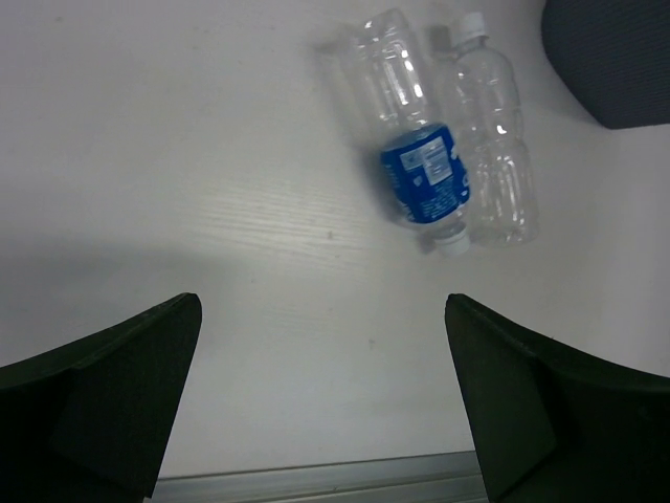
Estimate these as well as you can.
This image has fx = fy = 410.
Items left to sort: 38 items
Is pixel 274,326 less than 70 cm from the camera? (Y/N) Y.
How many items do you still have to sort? I still have 38 items to sort.
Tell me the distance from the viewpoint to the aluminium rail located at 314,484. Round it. Depth: 37 cm.
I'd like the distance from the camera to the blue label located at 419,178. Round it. That's 33 cm.
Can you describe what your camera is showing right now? Two clear bottles with white caps lie side by side on a pale surface, with a dark object in the upper right corner and my two dark gripper fingers at the lower edges.
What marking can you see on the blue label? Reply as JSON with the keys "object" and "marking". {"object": "blue label", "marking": "white panel and other white markings"}
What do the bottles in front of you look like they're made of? They look like they're made of clear plastic.
